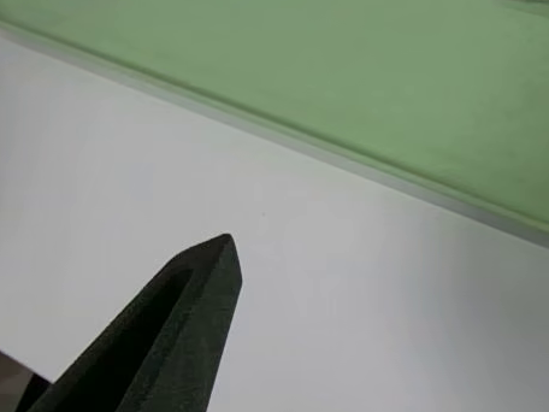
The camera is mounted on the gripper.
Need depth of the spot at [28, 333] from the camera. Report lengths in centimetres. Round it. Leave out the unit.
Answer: 40
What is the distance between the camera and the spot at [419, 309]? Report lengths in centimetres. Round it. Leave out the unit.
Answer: 30
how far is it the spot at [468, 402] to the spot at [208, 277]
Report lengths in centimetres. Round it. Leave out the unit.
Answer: 19
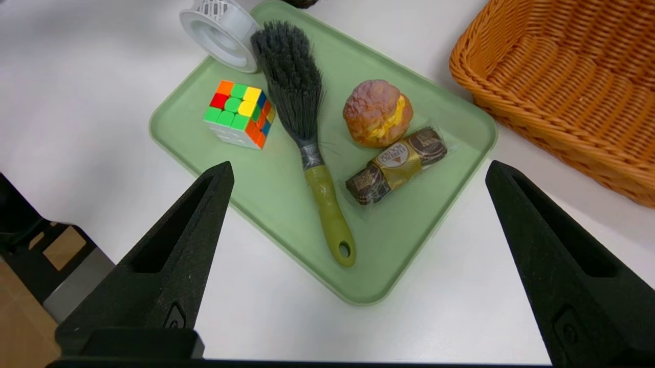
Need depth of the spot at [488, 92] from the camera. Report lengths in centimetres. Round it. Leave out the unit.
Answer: 31
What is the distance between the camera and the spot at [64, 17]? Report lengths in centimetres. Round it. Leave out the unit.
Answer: 55
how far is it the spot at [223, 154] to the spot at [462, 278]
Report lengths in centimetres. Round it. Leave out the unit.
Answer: 31
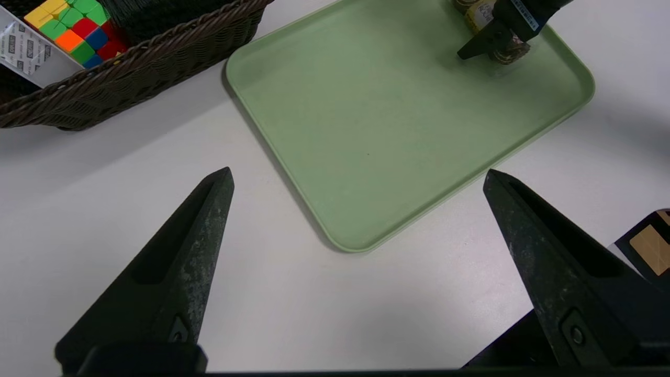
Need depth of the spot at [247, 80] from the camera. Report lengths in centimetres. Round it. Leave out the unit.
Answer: 39
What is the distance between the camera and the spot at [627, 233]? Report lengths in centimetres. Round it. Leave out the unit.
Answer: 37
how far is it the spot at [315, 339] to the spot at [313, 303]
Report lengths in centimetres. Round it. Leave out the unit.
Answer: 3
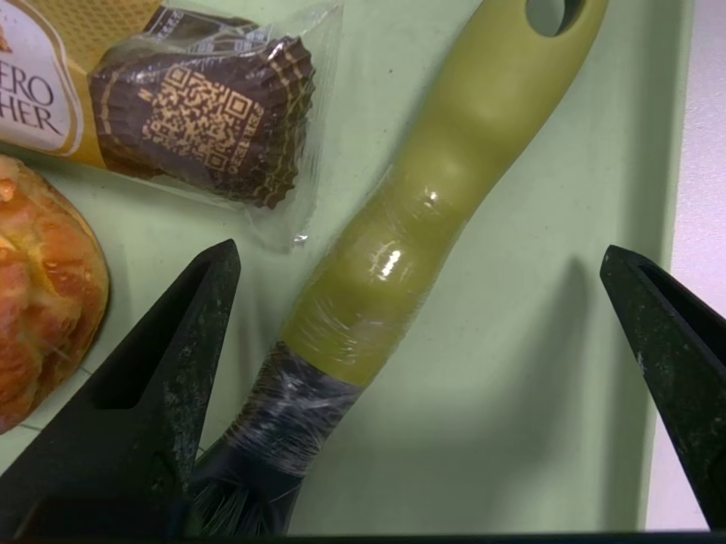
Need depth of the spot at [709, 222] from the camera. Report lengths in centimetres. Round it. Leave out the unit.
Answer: 13
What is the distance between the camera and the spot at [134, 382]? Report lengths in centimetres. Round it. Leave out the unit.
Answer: 8
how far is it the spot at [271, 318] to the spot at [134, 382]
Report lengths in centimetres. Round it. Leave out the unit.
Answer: 6
